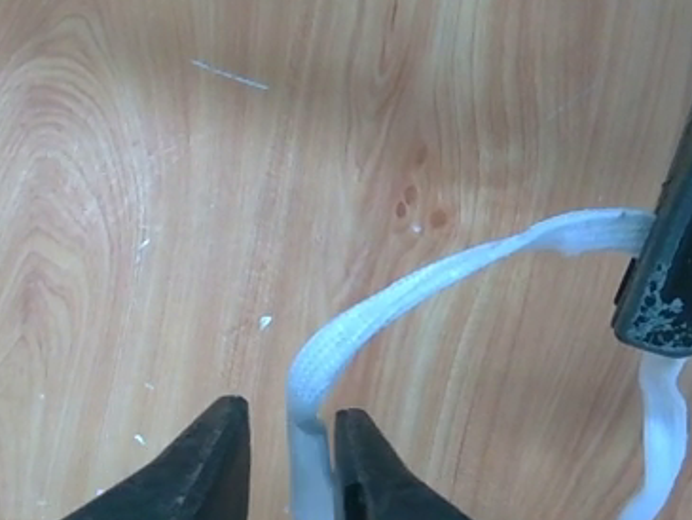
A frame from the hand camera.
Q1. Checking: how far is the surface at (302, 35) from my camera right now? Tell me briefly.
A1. Seen from the camera, the surface at (302, 35) lies at a depth of 0.242 meters.

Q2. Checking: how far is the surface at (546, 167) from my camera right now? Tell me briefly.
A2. Seen from the camera, the surface at (546, 167) lies at a depth of 0.247 meters.

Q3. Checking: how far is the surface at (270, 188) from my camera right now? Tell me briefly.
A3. Seen from the camera, the surface at (270, 188) lies at a depth of 0.235 meters.

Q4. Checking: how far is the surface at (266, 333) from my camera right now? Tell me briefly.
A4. Seen from the camera, the surface at (266, 333) lies at a depth of 0.230 meters.

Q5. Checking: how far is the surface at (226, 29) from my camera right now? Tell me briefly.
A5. Seen from the camera, the surface at (226, 29) lies at a depth of 0.239 meters.

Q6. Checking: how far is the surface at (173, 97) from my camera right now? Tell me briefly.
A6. Seen from the camera, the surface at (173, 97) lies at a depth of 0.235 meters.

